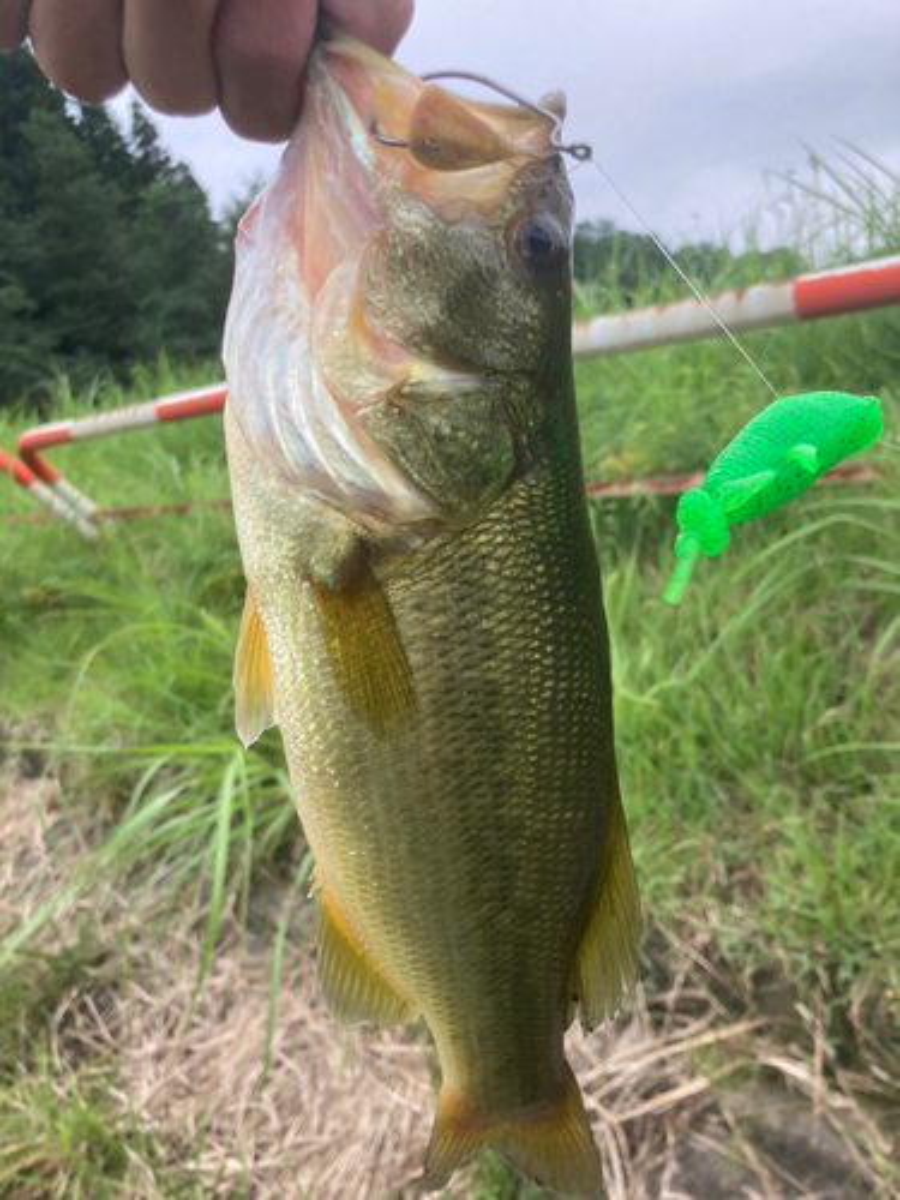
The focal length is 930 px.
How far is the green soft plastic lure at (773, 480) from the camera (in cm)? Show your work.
Edges: (664, 592), (882, 414)
Actual size ≈ 7.1 cm
Apparent size = √((882 − 664)² + (592 − 414)²) = 281 px
Depth = focal length × actual size / apparent size = 930 × 7.1 / 281 = 23.5 cm
